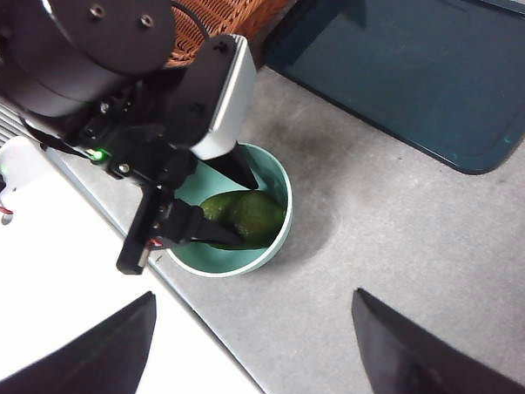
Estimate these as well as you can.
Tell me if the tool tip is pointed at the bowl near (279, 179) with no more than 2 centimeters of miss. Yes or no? No.
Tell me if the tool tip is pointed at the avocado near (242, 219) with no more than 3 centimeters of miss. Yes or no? No.
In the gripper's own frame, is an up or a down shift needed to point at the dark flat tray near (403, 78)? It's up.
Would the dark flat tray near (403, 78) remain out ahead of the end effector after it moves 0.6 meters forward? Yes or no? No.
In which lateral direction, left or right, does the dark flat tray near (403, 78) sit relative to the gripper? Right, judging by the image.
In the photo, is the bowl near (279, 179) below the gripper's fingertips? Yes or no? No.
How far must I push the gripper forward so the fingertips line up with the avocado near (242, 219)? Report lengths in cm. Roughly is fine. 19 centimeters.
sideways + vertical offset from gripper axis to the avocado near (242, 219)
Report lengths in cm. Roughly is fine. Move 1 centimeter to the left and 5 centimeters down.
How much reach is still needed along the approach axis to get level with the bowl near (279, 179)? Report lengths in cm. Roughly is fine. About 22 centimeters, forward only.
